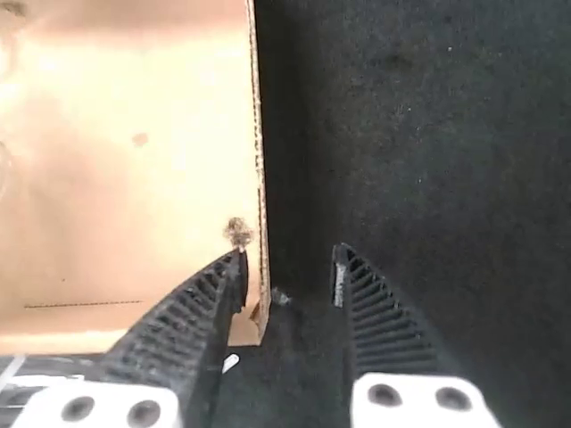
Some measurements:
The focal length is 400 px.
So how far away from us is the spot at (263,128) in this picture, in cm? ~17.7 cm.
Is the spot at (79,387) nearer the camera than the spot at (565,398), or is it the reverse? The spot at (79,387).
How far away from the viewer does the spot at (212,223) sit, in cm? ~17.3 cm.
